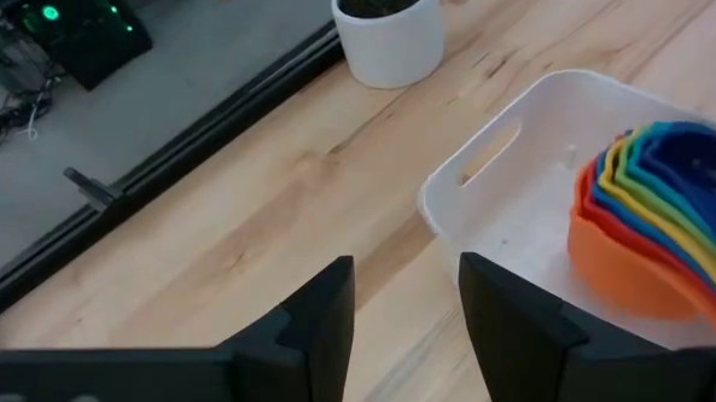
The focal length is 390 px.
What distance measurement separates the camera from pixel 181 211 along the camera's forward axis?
0.36m

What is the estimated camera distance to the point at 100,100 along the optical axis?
2329 millimetres

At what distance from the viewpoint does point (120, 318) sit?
31.2 cm

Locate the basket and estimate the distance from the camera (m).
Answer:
(487, 180), 0.264 m

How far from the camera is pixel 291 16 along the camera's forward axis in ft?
7.59

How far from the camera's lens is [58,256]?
1.174 ft

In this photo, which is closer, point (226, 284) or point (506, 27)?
point (226, 284)

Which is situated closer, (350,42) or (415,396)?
(415,396)

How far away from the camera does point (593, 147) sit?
27.4 centimetres

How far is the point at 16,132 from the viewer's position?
2.37 meters

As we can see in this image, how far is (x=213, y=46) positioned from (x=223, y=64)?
250 mm

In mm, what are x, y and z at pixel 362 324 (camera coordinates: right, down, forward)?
(3, 82, 261)

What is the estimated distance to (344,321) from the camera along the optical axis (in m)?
0.09

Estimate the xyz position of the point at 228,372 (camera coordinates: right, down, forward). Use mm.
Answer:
(-12, 16, 36)

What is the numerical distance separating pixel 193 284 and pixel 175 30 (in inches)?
110.11

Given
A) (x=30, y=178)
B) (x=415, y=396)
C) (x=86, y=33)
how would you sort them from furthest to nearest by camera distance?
(x=86, y=33)
(x=30, y=178)
(x=415, y=396)

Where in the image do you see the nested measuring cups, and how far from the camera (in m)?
(656,223), 0.174 m

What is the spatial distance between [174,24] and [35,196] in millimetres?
1400

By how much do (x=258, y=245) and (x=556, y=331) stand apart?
0.919ft
